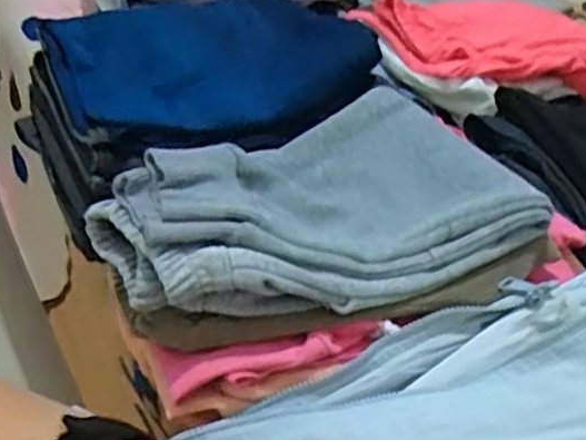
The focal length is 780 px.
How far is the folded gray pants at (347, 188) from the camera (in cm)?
54.8
